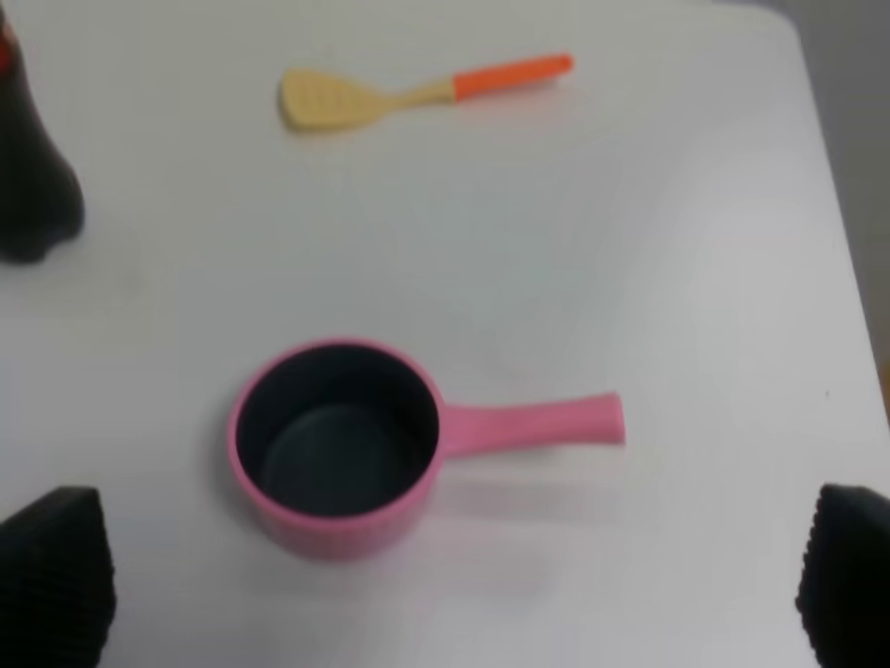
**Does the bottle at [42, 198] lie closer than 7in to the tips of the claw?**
No.

